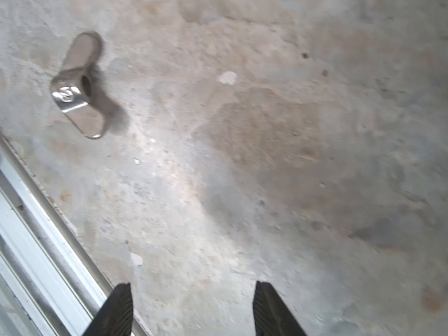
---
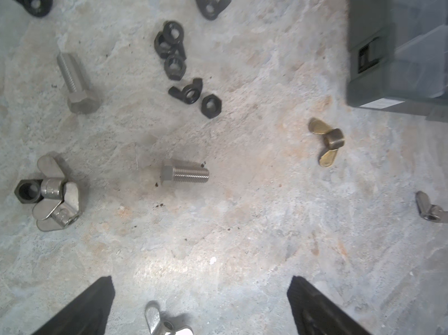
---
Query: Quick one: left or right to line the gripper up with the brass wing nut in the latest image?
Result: right
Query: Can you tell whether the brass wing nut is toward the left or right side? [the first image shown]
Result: left
